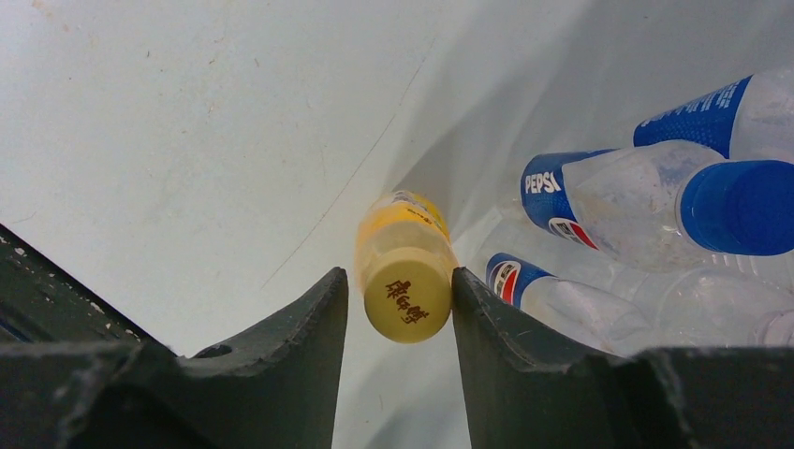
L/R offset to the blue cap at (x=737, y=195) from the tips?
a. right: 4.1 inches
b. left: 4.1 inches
a.
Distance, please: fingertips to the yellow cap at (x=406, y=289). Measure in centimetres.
1.3 centimetres
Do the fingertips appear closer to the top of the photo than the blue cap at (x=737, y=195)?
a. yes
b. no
b.
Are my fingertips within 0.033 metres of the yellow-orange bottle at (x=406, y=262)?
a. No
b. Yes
b.
